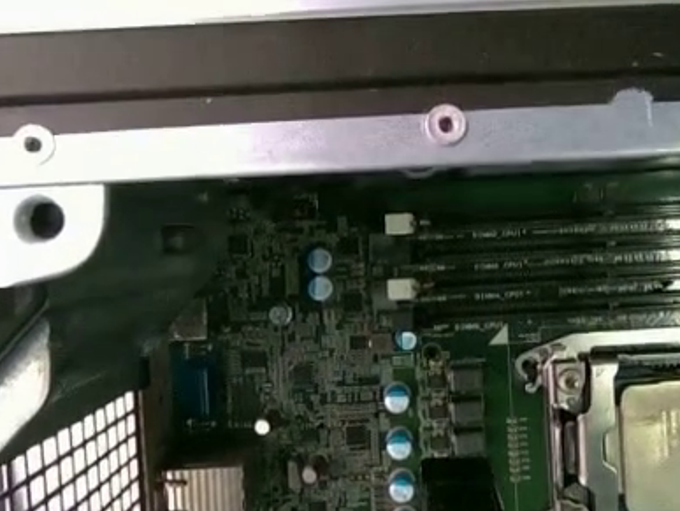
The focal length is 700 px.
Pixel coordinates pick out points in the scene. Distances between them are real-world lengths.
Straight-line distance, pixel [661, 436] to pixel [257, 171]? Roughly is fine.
19 centimeters
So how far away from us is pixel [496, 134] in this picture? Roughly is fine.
8 centimeters
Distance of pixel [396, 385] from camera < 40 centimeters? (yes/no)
yes
